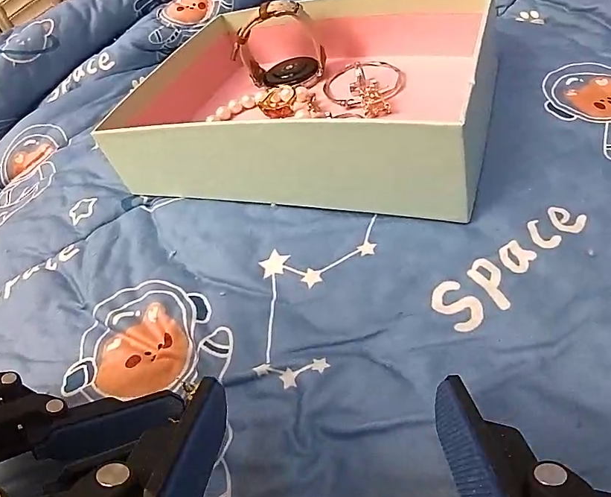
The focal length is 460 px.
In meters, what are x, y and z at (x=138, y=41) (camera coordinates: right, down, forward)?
(-0.149, -0.182, 0.356)

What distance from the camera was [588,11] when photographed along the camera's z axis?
0.250 m

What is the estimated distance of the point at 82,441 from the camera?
13.7cm

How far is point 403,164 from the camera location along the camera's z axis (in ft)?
0.542

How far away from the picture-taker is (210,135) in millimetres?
195

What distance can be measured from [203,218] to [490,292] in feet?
0.456

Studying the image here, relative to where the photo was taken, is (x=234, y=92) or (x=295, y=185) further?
(x=234, y=92)

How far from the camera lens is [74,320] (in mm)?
203

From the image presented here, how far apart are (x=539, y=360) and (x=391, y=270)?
0.215 ft

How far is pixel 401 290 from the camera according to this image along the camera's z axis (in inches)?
6.50

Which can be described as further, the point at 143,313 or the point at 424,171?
the point at 143,313

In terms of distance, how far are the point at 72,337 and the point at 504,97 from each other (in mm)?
253

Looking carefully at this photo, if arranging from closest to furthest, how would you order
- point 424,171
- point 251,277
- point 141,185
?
point 424,171, point 251,277, point 141,185

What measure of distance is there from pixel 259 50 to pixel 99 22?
171mm

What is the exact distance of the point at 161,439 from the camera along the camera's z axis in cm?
9.0

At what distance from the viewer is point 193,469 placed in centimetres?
8.7

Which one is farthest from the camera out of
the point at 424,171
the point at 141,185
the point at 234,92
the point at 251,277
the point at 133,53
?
the point at 133,53

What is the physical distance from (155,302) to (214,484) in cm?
8.8

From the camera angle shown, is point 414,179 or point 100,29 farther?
point 100,29

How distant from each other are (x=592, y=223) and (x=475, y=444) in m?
0.118

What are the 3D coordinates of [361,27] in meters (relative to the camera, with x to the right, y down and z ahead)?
(0.035, -0.146, 0.276)

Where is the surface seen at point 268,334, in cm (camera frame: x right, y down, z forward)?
(-1.4, 3.2, 16.9)

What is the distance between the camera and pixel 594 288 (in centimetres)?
14.0
